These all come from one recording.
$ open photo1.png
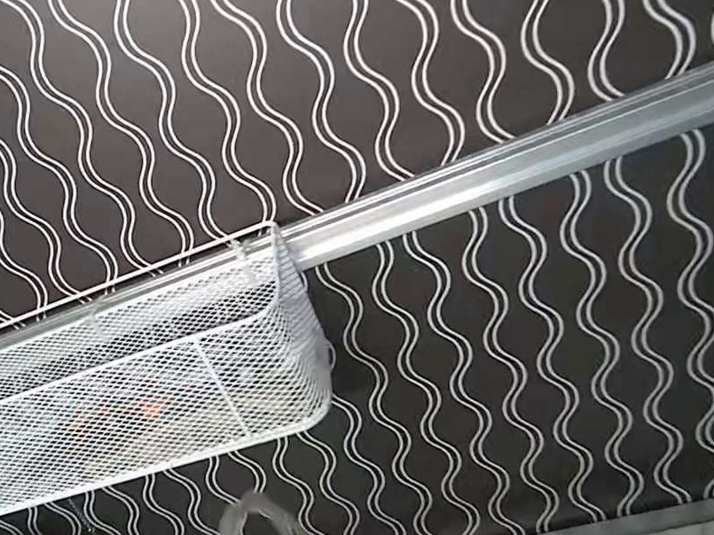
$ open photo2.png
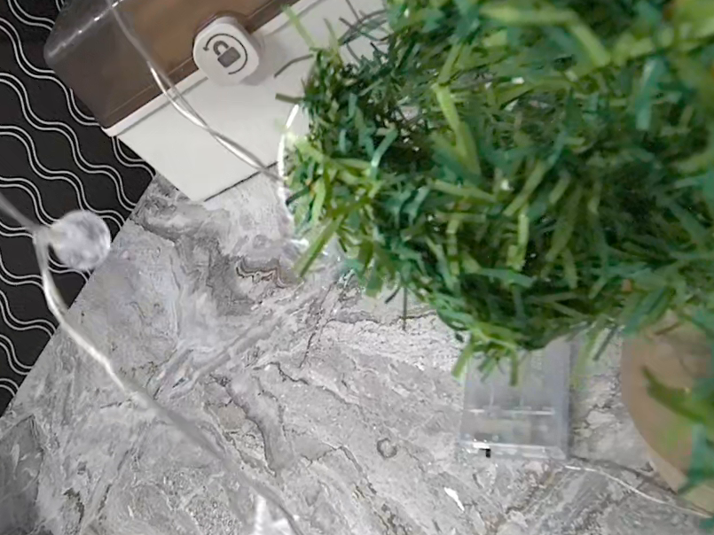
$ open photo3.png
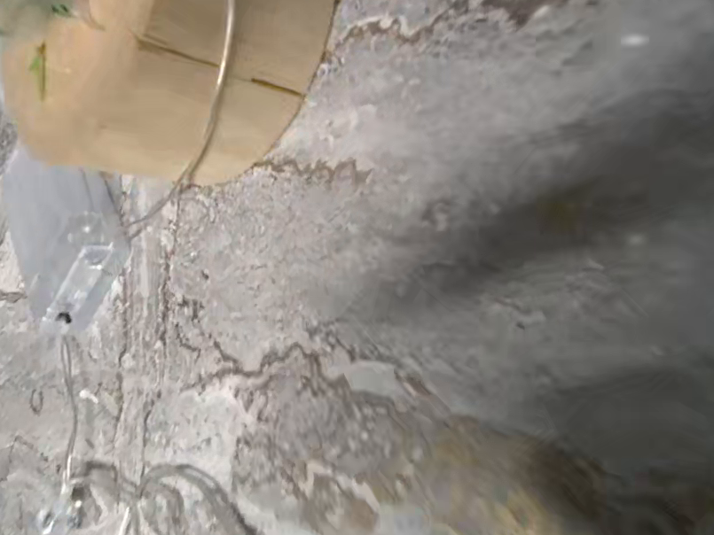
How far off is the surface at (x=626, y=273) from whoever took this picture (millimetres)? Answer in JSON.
{"answer_mm": 109}
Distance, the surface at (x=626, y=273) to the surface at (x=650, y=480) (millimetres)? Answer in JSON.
{"answer_mm": 32}
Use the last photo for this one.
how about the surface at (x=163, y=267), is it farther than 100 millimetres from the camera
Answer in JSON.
{"answer": true}
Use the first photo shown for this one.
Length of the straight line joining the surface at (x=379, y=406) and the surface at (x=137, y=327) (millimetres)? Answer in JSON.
{"answer_mm": 259}
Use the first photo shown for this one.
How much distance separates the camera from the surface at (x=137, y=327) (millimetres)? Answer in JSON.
{"answer_mm": 516}
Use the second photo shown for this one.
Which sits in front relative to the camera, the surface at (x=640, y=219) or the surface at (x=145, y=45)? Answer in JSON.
{"answer": "surface at (x=640, y=219)"}
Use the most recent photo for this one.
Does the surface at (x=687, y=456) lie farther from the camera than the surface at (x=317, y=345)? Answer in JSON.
{"answer": false}
